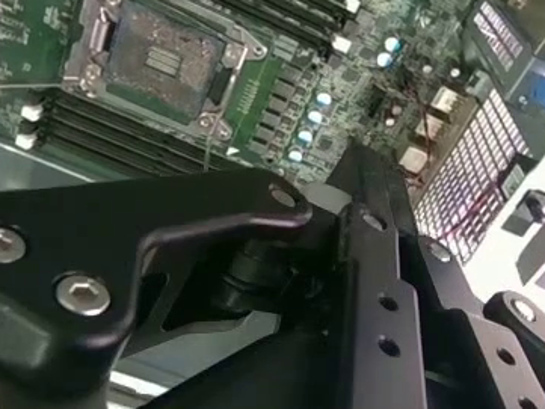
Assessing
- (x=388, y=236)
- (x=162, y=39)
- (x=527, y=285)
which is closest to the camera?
(x=388, y=236)

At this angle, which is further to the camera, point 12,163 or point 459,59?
point 12,163

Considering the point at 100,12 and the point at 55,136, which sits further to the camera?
the point at 55,136

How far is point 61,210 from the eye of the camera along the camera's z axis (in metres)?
0.09

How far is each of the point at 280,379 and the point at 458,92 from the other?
27.7 centimetres

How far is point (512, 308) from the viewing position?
0.378 ft

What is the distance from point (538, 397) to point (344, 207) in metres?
0.06

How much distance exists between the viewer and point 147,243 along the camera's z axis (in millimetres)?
88

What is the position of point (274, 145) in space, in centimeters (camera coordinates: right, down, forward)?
(0.2, -3.6, 37.0)

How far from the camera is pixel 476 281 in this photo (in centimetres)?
22.1

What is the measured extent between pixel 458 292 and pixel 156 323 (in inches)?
2.27

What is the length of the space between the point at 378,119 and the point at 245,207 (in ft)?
0.85

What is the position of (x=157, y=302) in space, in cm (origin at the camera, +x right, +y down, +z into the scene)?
(-1.8, 1.6, 9.8)

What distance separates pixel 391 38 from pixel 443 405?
265 mm

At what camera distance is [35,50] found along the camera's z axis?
1.170 feet

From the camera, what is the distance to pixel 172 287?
100 millimetres

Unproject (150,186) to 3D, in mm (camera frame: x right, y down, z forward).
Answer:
(-20, -3, 101)

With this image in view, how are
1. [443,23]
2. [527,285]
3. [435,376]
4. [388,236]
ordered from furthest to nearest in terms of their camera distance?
1. [527,285]
2. [443,23]
3. [388,236]
4. [435,376]

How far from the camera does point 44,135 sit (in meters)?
0.38

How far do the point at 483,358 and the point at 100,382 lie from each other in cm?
5.5

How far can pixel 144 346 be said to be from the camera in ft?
0.33

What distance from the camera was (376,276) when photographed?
101mm

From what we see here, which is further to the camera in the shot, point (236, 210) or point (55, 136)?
point (55, 136)
